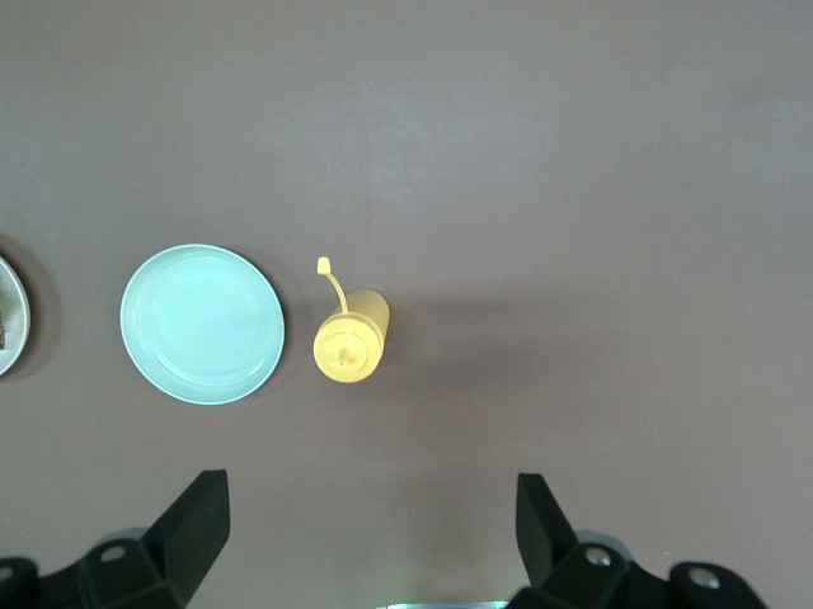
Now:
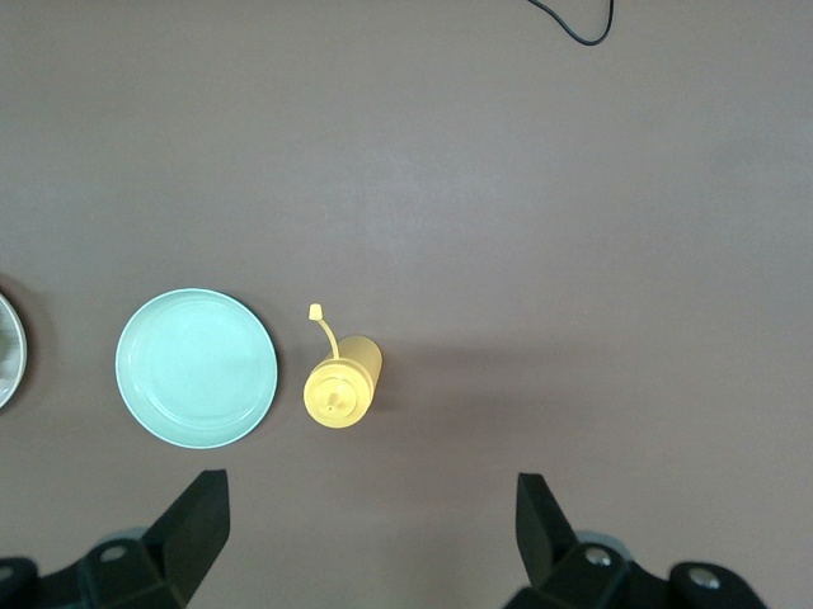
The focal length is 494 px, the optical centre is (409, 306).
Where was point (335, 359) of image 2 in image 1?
[344, 314]
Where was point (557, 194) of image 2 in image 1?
[568, 139]
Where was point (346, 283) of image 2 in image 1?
[351, 235]
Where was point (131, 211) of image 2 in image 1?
[125, 164]
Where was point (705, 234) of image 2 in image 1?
[721, 178]
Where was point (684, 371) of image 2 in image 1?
[693, 319]
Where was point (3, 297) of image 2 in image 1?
[0, 256]
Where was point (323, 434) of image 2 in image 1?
[333, 387]
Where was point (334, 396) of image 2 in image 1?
[345, 351]
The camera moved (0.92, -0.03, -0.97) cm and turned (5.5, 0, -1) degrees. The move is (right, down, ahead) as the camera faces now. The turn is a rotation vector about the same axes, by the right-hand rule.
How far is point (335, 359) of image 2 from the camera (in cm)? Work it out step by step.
Match in image 1: (344, 314)
Lens distortion: small
Without the rotation = (344, 314) rotated by (-5.5, 0, 1) degrees = (343, 361)
Disparity in x = 343 - 335 = 8 px, too small to triangulate
Depth by eye ≈ 45.3 cm
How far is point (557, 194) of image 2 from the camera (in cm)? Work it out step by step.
Match in image 1: (568, 139)
Lens distortion: small
Without the rotation = (568, 139) rotated by (-5.5, 0, 1) degrees = (566, 193)
Disparity in x = 566 - 557 = 9 px, too small to triangulate
Depth by eye ≈ 59.1 cm
